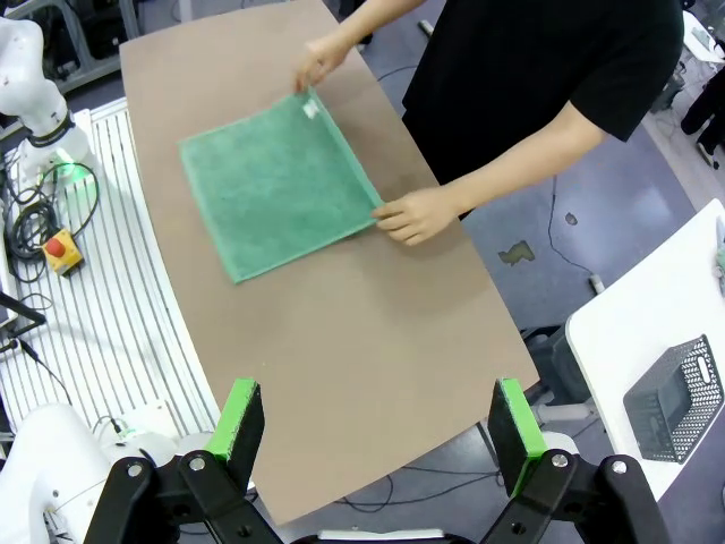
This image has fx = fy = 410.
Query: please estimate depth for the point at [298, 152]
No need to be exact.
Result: 837 mm
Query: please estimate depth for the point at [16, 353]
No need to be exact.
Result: 691 mm
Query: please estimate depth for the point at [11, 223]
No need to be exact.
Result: 754 mm
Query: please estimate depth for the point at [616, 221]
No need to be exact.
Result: 2237 mm
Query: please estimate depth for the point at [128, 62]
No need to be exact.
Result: 825 mm
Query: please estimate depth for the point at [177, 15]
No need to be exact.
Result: 1970 mm
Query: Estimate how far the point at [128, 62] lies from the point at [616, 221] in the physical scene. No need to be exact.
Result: 2624 mm
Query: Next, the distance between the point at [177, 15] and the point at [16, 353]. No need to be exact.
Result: 2237 mm
